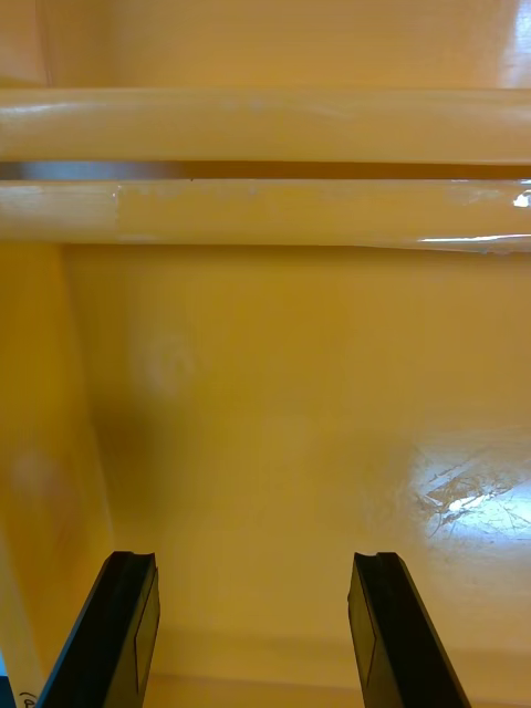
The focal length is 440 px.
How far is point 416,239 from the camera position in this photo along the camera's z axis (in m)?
0.104

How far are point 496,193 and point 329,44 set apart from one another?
0.287ft

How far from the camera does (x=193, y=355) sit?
0.191m

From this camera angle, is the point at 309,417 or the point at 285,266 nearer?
the point at 285,266

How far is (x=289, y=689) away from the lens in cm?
26.3

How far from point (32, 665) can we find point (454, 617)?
20.8 cm

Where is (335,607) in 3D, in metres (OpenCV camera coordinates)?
(0.044, 0.140, 0.239)

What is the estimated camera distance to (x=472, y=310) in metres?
0.175

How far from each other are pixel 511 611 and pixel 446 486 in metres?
0.091

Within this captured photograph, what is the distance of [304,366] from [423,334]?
51 mm

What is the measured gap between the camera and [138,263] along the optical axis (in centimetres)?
17.8

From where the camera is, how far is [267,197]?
4.04 inches

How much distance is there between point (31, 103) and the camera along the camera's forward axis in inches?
3.88

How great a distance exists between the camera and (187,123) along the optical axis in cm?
9.8

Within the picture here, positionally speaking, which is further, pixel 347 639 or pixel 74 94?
pixel 347 639

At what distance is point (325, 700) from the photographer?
260 millimetres

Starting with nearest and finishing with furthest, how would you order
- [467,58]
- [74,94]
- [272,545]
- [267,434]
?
[74,94] → [467,58] → [267,434] → [272,545]

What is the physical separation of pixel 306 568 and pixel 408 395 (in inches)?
4.34

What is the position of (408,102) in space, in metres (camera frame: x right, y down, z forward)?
(0.033, -0.054, 0.093)

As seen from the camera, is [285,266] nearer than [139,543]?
Yes

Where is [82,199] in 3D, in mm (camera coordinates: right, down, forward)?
(-42, -37, 105)

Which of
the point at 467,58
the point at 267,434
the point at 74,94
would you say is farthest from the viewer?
the point at 267,434

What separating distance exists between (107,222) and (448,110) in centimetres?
8.2
